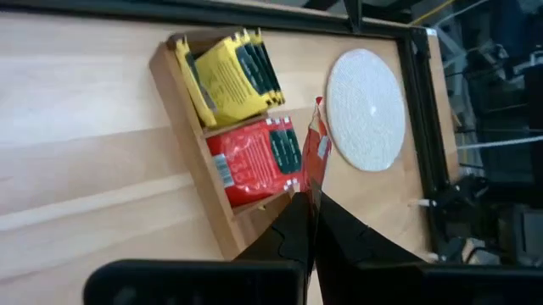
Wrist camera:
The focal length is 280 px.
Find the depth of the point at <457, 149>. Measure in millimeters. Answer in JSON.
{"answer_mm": 609}
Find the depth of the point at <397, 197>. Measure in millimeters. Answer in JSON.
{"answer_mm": 477}
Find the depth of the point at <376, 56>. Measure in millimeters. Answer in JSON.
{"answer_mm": 456}
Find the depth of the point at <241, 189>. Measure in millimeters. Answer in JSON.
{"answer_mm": 256}
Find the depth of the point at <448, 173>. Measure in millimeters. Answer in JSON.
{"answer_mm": 563}
